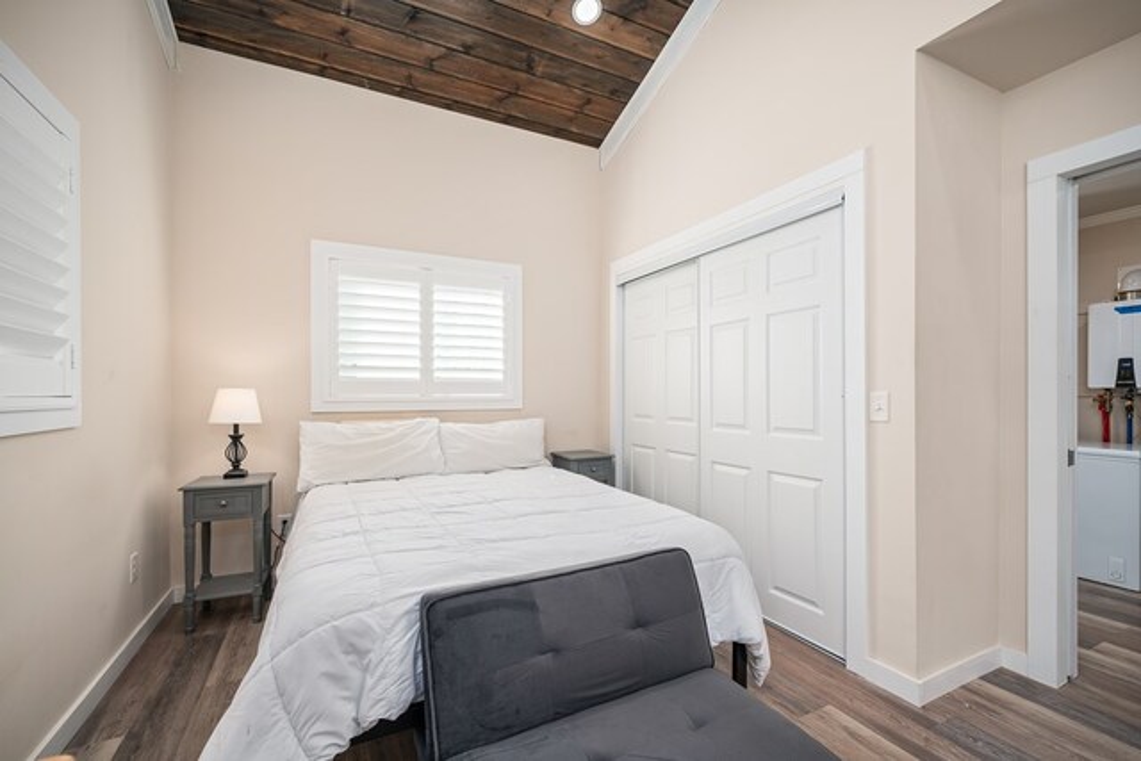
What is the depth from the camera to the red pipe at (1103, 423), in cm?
355.7
